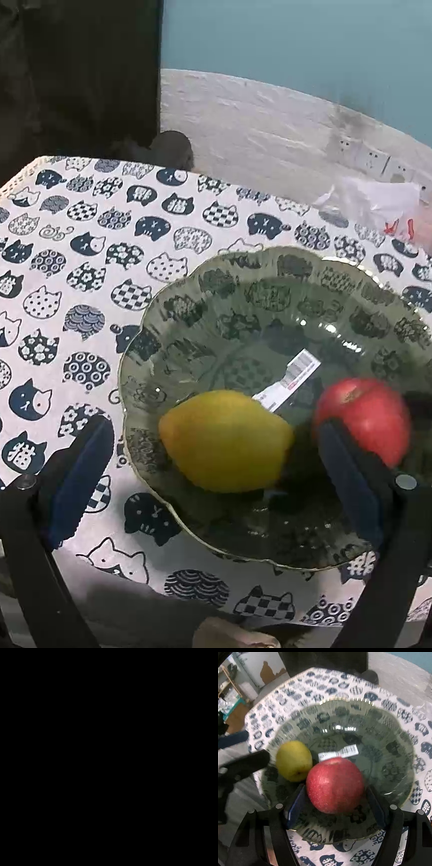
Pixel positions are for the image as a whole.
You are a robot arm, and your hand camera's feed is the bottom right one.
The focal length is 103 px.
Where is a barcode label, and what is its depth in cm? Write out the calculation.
Location: (338, 752)
Opposite edges: (318, 759), (357, 749)
Apparent size = sqrt((357 - 318)^2 + (759 - 749)^2) = 40 px
Actual size ≈ 7.6 cm
Distance = focal length * actual size / apparent size = 103 * 7.6 / 40 = 19.6 cm
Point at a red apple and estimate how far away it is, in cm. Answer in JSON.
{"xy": [335, 785], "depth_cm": 9.6}
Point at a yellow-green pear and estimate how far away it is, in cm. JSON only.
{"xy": [293, 760], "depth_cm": 14.0}
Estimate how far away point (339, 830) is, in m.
0.132
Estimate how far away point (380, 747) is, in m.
0.181
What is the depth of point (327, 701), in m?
0.213
